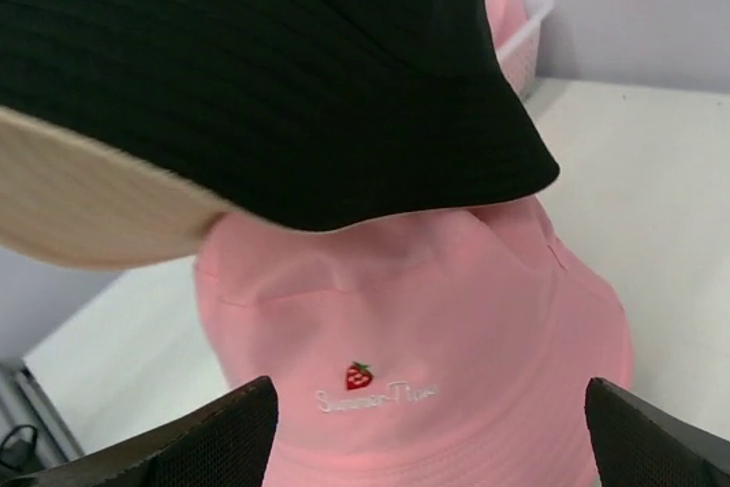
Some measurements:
Along the image's horizontal, which way should someone push the black hat at (267,89) to move it toward the pink hat at (444,335), left or right?
A: left B: right
B: right
To keep a tool well away from the black hat at (267,89), on which side of the pink hat at (444,335) should it wait, left or right in the image?
A: left B: right
B: right
If the image were displayed upside down on a monitor, which of the pink hat at (444,335) or the black hat at (267,89) would a viewer see further down the screen?
A: the pink hat B: the black hat
B: the black hat
